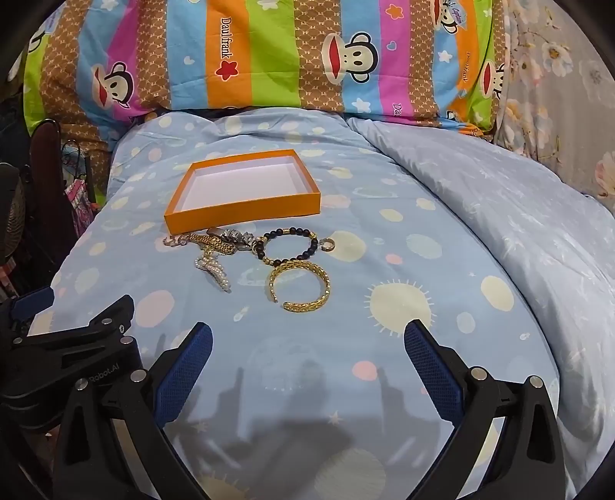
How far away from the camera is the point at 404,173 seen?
0.450 meters

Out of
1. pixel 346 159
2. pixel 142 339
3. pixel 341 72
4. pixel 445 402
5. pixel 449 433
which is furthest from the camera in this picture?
pixel 341 72

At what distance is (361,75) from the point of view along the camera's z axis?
599 mm

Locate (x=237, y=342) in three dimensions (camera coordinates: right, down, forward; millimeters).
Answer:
(-59, 68, 182)

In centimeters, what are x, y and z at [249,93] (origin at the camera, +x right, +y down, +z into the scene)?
(-17.5, -48.7, 56.5)

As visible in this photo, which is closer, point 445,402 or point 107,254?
point 445,402

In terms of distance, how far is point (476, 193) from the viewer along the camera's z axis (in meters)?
0.336

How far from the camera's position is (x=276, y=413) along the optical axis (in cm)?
14.1

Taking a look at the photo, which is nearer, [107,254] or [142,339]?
[142,339]

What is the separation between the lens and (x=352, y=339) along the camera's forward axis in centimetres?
18.7

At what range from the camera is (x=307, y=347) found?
0.182m

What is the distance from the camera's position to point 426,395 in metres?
0.147

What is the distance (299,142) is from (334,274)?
45.4 cm

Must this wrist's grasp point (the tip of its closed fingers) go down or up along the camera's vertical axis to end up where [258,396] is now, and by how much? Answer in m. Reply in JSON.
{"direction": "down", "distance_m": 0.063}

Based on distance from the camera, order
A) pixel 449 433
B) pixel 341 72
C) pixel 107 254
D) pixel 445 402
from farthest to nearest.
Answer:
pixel 341 72
pixel 107 254
pixel 449 433
pixel 445 402

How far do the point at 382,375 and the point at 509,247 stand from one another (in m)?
0.244

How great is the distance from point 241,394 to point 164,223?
274mm

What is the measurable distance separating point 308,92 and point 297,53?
0.467 feet

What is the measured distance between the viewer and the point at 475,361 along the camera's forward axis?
16.3 centimetres

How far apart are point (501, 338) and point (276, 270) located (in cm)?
24.7

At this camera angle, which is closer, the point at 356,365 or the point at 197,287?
the point at 356,365

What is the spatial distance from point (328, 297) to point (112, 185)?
721 millimetres

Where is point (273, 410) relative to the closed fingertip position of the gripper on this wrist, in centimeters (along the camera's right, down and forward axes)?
(-2.6, 7.0, 1.4)

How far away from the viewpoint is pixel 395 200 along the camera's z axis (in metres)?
0.356

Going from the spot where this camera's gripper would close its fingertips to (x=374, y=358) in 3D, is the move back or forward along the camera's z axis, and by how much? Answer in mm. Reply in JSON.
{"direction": "forward", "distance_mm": 45}

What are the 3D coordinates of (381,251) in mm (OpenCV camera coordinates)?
(83, -9, 267)

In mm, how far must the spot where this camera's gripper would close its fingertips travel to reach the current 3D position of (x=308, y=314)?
77
